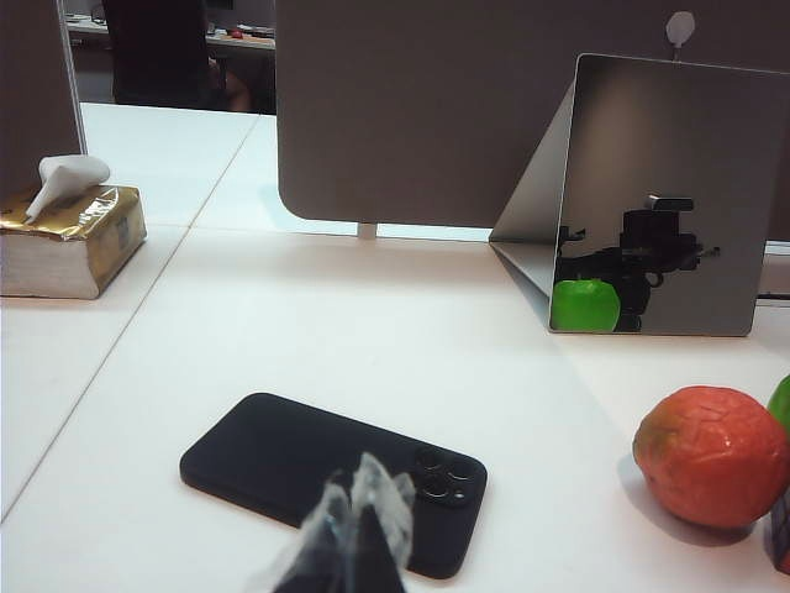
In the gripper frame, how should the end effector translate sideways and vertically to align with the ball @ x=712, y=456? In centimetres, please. right: 16.1 cm / down: 12.6 cm
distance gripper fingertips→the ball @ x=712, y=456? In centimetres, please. roughly 25.0 cm
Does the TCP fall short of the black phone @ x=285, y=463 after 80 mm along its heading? yes
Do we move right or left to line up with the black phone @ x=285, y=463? left
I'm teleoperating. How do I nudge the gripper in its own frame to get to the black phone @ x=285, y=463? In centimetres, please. left: 5.9 cm / down: 15.3 cm / forward: 16.4 cm
